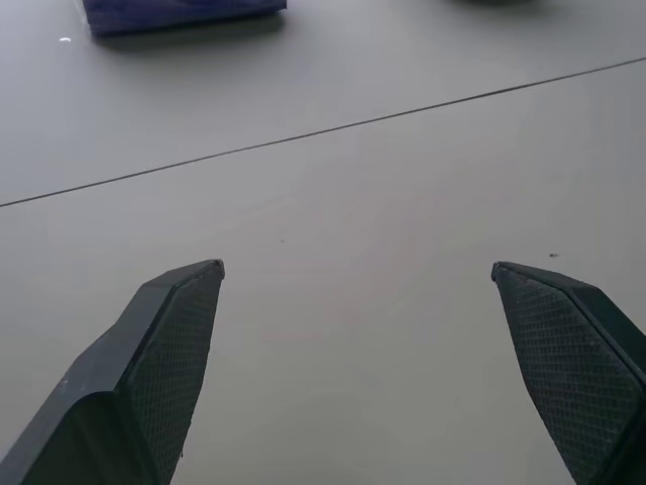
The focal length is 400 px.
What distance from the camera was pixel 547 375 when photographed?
3.03 inches

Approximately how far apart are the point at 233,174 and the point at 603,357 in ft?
0.518

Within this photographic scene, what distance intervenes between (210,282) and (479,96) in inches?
8.67

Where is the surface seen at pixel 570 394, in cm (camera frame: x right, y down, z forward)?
(4.4, 2.7, 7.0)

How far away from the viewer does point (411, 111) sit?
8.96 inches

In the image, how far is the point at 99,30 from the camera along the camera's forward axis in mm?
231

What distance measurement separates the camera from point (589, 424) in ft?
0.214

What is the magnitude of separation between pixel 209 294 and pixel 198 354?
0.015m

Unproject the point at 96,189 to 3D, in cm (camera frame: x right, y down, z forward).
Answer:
(-9.9, -2.4, 17.2)

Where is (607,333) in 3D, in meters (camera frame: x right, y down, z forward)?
(0.047, 0.015, 0.065)

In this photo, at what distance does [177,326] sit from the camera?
0.070m

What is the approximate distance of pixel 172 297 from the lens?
7.1 centimetres

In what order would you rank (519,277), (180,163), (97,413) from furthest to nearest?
(180,163) → (519,277) → (97,413)

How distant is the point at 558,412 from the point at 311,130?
0.169 meters

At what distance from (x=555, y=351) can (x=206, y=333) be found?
7.0 centimetres

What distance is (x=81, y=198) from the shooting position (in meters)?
0.169

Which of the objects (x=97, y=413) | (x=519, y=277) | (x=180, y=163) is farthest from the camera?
(x=180, y=163)

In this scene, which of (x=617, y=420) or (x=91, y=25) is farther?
(x=91, y=25)

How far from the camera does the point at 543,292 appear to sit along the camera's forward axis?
0.080 m

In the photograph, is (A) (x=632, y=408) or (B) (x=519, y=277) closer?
(A) (x=632, y=408)

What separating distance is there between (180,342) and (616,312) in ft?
0.252

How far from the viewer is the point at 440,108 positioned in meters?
0.231

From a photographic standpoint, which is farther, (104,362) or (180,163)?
(180,163)
